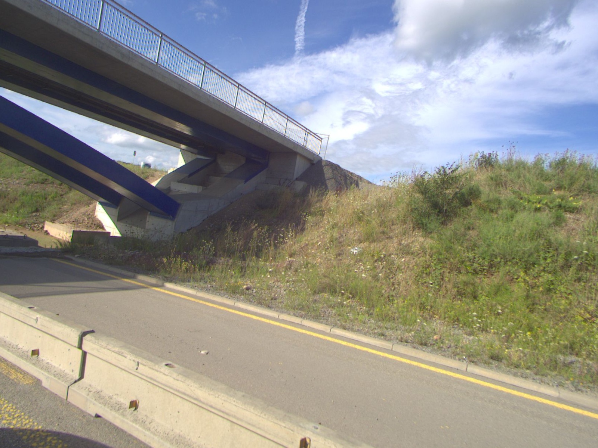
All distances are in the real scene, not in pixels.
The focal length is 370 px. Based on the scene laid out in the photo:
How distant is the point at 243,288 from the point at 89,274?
11.3ft

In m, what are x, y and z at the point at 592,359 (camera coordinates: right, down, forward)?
(4.32, 1.93, 5.53)

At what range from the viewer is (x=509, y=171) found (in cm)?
1295

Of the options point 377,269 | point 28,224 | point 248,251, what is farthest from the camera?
point 28,224

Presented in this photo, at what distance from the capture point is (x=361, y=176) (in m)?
32.0

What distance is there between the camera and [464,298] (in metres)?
8.57

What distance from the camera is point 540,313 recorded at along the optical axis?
7389 mm

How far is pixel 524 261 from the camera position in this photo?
8970 millimetres

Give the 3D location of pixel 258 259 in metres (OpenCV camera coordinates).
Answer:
(-1.34, 1.12, 12.00)

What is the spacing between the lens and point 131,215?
22785mm

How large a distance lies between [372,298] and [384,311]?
4.31 ft

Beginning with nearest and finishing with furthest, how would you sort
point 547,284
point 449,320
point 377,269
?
1. point 449,320
2. point 547,284
3. point 377,269

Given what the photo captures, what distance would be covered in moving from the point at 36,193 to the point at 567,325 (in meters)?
31.1

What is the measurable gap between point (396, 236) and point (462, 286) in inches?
128

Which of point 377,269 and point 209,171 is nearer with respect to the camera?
point 377,269

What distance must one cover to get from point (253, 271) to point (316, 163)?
17.6m

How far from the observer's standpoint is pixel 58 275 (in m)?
7.49

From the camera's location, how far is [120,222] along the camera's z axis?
22192 mm

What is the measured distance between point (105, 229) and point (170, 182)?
217 inches

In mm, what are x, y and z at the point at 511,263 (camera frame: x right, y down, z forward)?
(5139, 916, 9078)

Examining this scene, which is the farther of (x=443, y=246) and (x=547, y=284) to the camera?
(x=443, y=246)

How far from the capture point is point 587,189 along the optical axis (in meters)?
11.0

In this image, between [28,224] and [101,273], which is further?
[28,224]
